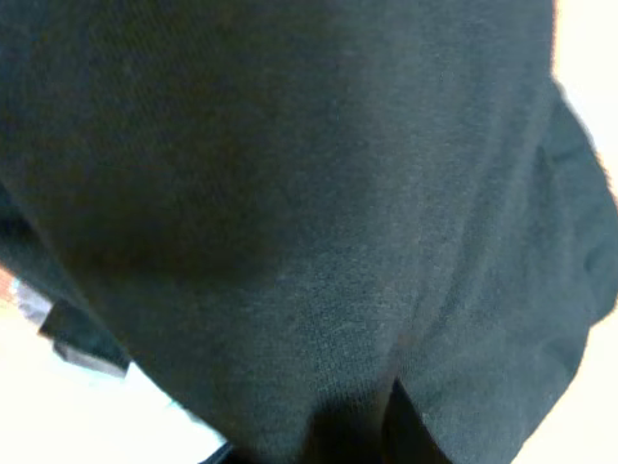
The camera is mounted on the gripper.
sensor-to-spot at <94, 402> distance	0.287 meters.
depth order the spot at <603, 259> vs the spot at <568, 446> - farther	The spot at <568, 446>.
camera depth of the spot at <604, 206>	0.232 meters.
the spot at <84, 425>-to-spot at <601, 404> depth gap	0.046 meters.
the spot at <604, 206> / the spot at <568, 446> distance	0.223 meters.
